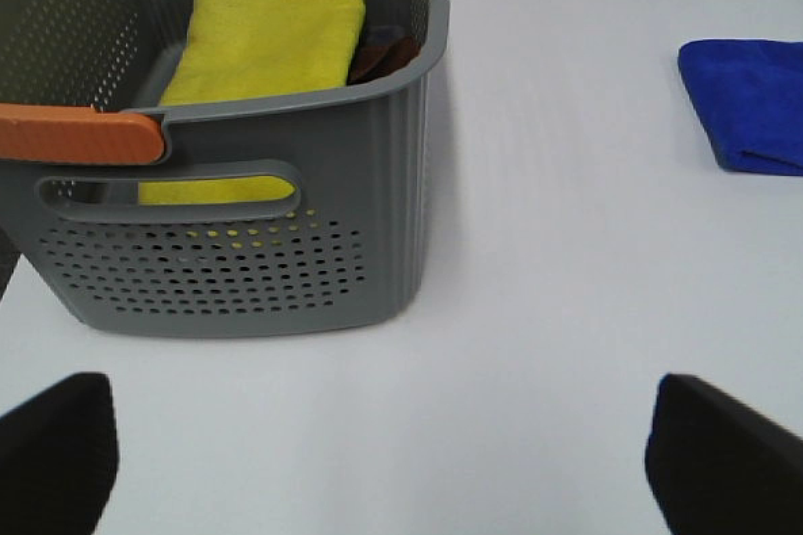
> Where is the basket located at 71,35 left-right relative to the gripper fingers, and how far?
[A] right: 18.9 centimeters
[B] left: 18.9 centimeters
[B] left: 18.9 centimeters
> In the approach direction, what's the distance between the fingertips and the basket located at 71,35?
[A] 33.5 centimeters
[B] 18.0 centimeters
[A] 33.5 centimeters
